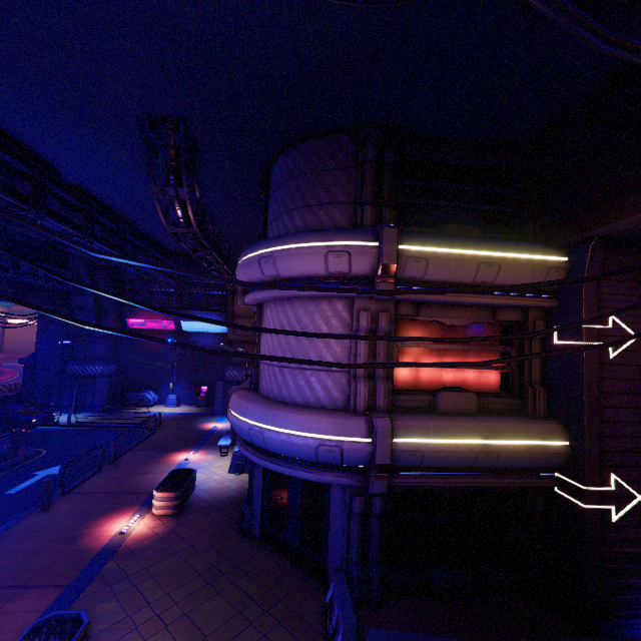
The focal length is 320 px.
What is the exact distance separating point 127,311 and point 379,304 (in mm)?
27951

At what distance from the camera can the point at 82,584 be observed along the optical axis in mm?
8203

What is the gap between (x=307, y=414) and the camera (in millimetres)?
8016

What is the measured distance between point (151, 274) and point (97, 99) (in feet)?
40.1

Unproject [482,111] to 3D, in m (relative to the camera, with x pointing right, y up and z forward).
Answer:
(4.25, 5.48, 8.41)

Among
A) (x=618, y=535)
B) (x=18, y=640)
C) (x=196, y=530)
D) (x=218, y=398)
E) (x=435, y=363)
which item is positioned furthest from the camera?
(x=218, y=398)

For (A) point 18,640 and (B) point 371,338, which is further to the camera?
(A) point 18,640

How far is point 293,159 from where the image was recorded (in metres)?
9.77

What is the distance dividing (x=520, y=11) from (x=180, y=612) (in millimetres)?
14425

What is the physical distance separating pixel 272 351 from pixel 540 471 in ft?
26.0

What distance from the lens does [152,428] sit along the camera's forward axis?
72.9 feet

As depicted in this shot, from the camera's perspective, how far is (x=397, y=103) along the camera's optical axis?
827cm

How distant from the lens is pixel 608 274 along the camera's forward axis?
2.14m

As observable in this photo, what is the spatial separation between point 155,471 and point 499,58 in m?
19.2

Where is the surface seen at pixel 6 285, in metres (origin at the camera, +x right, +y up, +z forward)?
(-22.18, 2.44, 22.64)

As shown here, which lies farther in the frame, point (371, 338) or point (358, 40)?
point (358, 40)

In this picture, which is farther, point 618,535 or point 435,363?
point 618,535

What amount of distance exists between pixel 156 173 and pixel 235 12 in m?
7.87

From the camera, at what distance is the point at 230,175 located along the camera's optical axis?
40.4 feet

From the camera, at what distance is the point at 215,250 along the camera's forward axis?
14.2 meters

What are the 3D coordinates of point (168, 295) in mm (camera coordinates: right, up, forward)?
(-13937, 2254, 29438)

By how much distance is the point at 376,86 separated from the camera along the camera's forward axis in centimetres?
775

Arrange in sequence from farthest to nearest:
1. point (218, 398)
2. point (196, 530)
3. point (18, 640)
point (218, 398)
point (196, 530)
point (18, 640)
